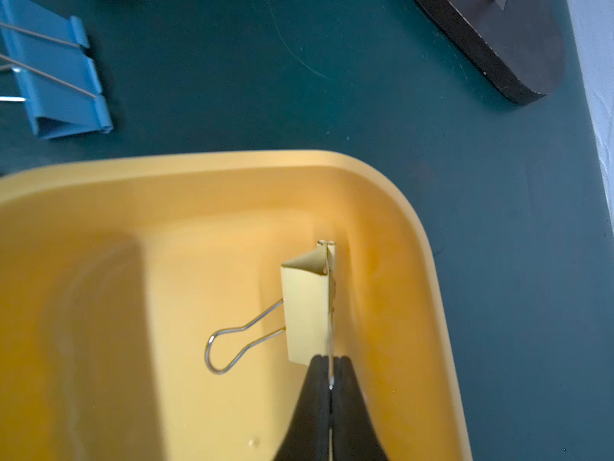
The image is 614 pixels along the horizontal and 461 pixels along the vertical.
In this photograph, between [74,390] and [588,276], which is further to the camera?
[588,276]

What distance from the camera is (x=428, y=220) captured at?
8.10 inches

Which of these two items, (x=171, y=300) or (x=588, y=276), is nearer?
(x=171, y=300)

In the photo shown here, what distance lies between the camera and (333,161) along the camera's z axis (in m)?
0.104

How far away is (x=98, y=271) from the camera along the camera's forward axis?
0.421 ft

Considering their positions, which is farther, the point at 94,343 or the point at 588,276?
the point at 588,276

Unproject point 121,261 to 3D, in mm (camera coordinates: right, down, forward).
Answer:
(-89, 14, 132)

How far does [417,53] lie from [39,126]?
0.261 meters

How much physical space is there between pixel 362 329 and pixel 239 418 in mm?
83

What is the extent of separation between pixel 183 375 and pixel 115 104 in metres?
0.135

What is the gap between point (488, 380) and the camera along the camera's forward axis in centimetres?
21.1

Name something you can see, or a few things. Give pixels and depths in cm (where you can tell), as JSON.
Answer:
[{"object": "yellow box", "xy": [188, 176], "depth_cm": 9.4}, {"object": "yellow clip", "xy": [308, 307]}]

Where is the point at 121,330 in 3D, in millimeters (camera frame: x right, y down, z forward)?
(-88, 44, 130)

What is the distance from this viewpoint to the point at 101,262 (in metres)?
0.128

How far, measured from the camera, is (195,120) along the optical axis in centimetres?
15.3

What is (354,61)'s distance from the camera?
0.647ft

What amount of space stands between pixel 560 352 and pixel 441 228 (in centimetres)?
19.2

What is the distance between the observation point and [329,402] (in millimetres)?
73
